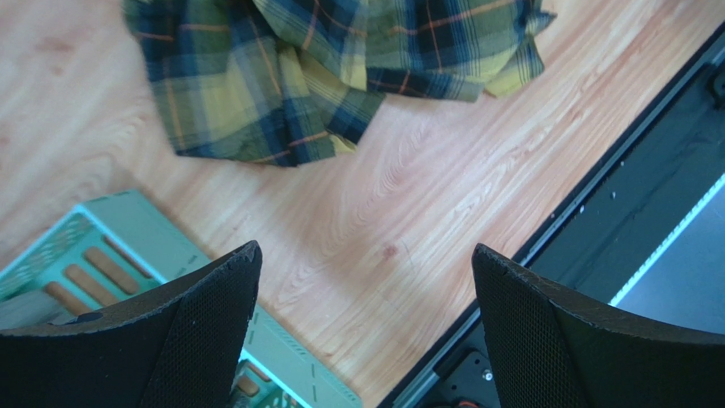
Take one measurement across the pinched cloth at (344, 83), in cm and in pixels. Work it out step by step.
True size ≈ 35.4 cm
Endpoints: (150, 83), (525, 83)
Size in pixels = 525 - 150 = 375 px
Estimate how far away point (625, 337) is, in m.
0.062
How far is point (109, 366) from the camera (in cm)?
6.1
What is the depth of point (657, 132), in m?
0.430
